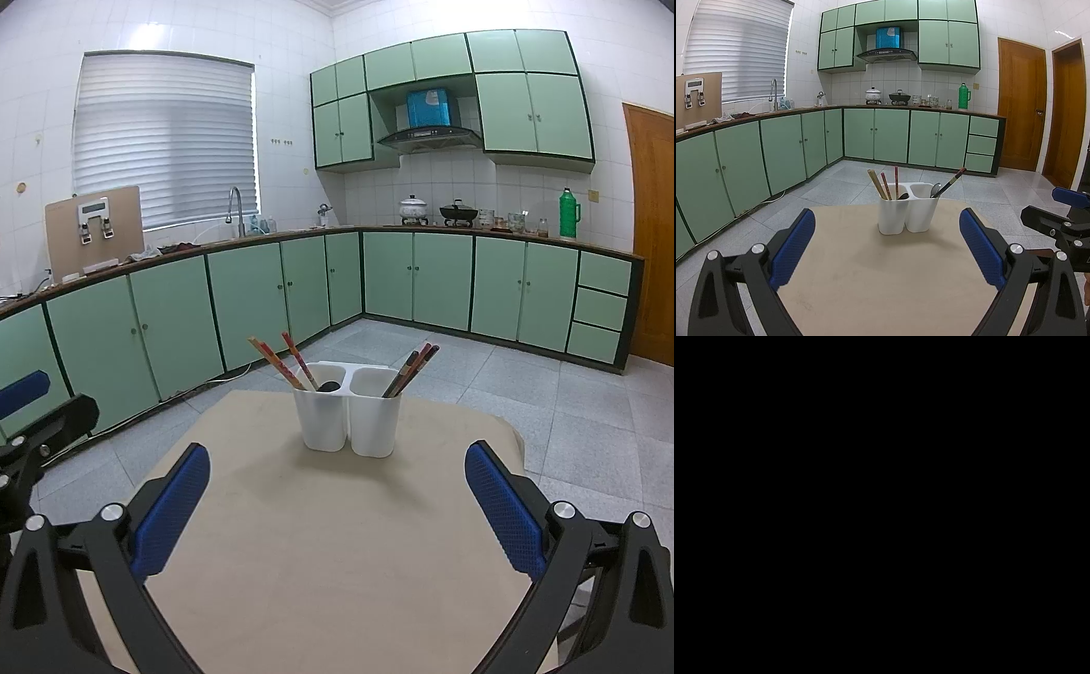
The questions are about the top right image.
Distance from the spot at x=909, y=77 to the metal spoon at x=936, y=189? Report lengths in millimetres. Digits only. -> 2519
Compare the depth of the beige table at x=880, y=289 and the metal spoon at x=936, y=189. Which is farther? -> metal spoon
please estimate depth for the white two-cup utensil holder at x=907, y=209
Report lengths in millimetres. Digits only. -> 442
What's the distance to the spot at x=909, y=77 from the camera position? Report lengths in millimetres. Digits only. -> 2526
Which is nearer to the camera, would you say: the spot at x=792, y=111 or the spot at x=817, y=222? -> spot at x=817, y=222
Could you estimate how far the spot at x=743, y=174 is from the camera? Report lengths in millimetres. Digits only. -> 1133
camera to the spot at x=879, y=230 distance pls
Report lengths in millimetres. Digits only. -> 486
